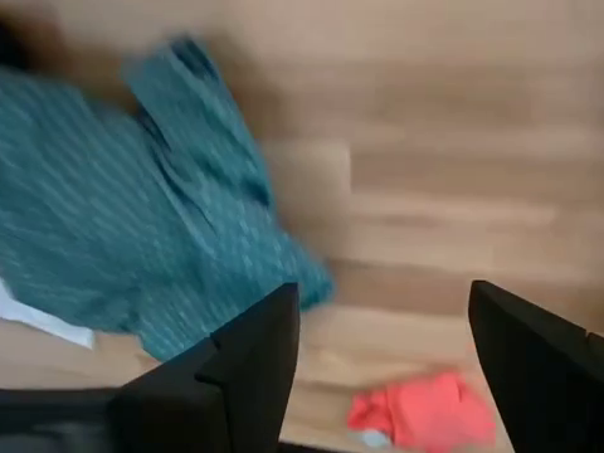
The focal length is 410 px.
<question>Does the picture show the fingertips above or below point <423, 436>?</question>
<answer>Above</answer>
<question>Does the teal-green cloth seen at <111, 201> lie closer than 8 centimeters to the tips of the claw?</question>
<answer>No</answer>
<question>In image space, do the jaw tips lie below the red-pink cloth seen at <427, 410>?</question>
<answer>No</answer>
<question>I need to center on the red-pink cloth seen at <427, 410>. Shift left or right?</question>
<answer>right</answer>
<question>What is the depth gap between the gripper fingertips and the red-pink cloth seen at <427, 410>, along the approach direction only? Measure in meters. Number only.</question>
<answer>0.175</answer>
